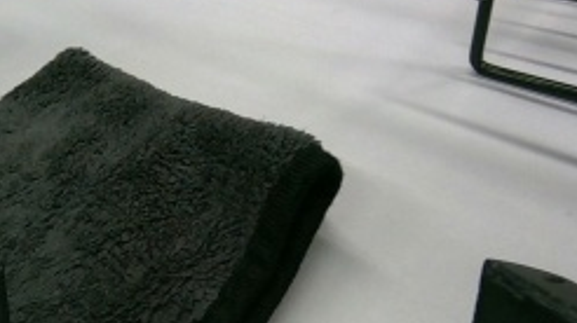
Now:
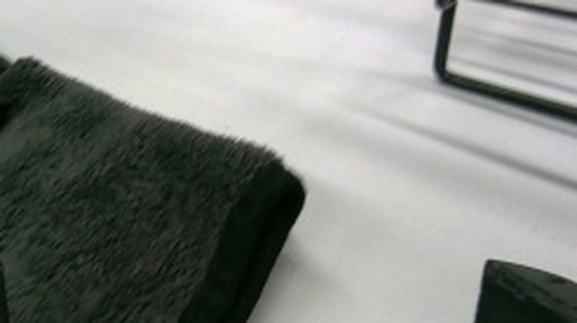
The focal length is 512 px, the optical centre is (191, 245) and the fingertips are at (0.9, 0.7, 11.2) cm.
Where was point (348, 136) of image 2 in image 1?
[383, 125]
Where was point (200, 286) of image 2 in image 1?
[240, 262]
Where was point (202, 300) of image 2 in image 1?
[242, 274]
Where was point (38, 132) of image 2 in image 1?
[83, 118]
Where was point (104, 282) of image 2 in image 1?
[147, 257]
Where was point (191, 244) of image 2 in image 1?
[231, 223]
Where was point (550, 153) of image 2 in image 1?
out of view
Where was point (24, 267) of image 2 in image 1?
[71, 244]
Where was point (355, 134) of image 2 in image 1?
[390, 123]
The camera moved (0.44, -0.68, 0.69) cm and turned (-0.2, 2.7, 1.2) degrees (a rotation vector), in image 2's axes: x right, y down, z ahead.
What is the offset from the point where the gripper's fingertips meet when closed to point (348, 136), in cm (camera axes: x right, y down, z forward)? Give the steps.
Same point in image 1: (383, 125)
Lens distortion: small
Corrected for the turn = (383, 125) rotated by (0.2, -2.7, -1.2) degrees = (354, 121)
Disparity in y = 121 − 136 = -15 px
Pixels from centre = 121 − 245 = -124 px
Depth = (focal length × move down − pixels from centre × move ahead) / disparity = (512 × (-0.68) − (-124) × 0.69) / (-15) = (-348.16 − (-85.56)) / (-15) = -262.6 / (-15) = 17.5 cm
Right of the camera = (x − centre x) × depth / focal length = (348 − 191) × 17.5 / 512 = 5.4 cm
Down from the camera = (y − centre y) × depth / focal length = (136 − 245) × 17.5 / 512 = -3.7 cm
From the fingertips = (right, down, depth) − fingertips = (5.4, -3.7, 17.5) − (0.9, 0.7, 11.2) = (4.5, -4.4, 6.3) cm
Between the fingers? no
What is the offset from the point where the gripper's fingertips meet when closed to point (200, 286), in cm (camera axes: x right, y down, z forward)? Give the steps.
Same point in image 1: (240, 262)
Lens distortion: small
Corrected for the turn = (240, 262) rotated by (0.2, -2.7, -1.2) degrees = (216, 259)
Disparity in y = 259 − 286 = -27 px
Pixels from centre = 259 − 245 = 14 px
Depth = (focal length × move down − pixels from centre × move ahead) / disparity = (512 × (-0.68) − 14 × 0.69) / (-27) = (-348.16 − 9.66) / (-27) = -357.82 / (-27) = 13.3 cm
Right of the camera = (x − centre x) × depth / focal length = (200 − 191) × 13.3 / 512 = 0.2 cm
Down from the camera = (y − centre y) × depth / focal length = (286 − 245) × 13.3 / 512 = 1.1 cm
From the fingertips = (right, down, depth) − fingertips = (0.2, 1.1, 13.3) − (0.9, 0.7, 11.2) = (-0.7, 0.4, 2.1) cm
Between the fingers? no
